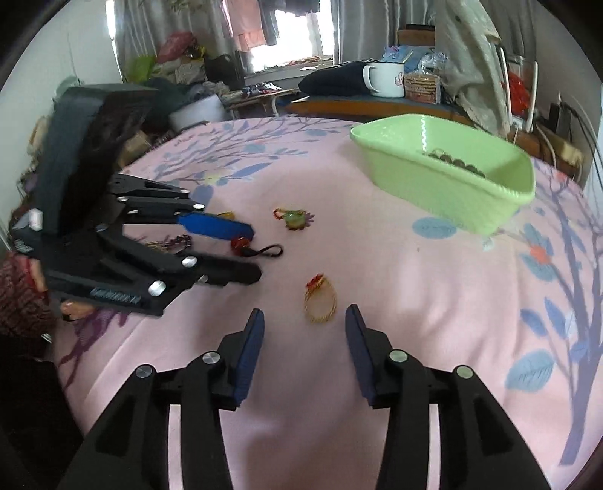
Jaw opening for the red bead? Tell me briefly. 2 cm, roughly.
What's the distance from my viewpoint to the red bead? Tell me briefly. Its depth is about 14 cm.
